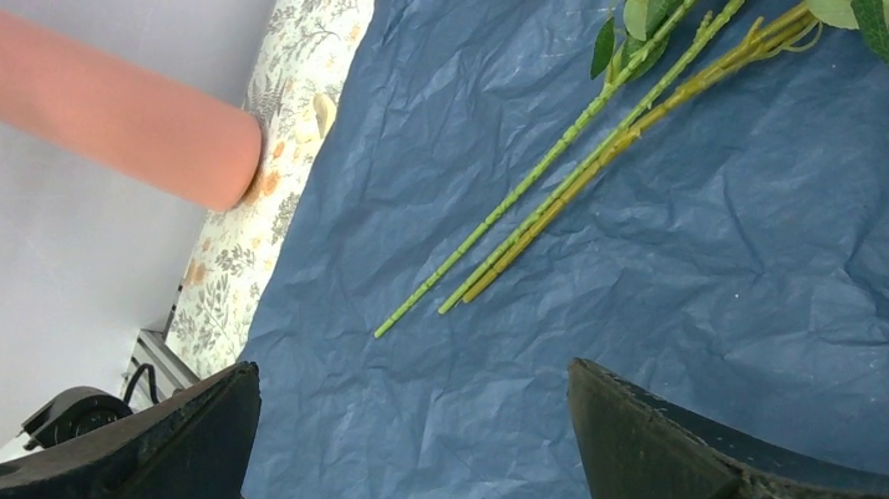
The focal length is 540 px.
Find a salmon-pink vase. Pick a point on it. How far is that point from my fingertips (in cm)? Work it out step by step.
Where the fingertips would meet: at (413, 371), depth ≈ 14.9 cm
Salmon-pink vase: at (60, 90), depth ≈ 48.7 cm
Forward = object depth - fingertip depth = 48.7 - 14.9 = 33.8 cm
Right of the fingertips ≈ -32.4 cm
Down from the fingertips ≈ -21.5 cm
Distance = sqrt(forward^2 + right^2 + down^2) = sqrt(33.8^2 + (-32.4)^2 + (-21.5)^2) = 51.5 cm
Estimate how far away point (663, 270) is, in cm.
25.3
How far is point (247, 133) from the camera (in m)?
0.601
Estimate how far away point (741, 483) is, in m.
0.070
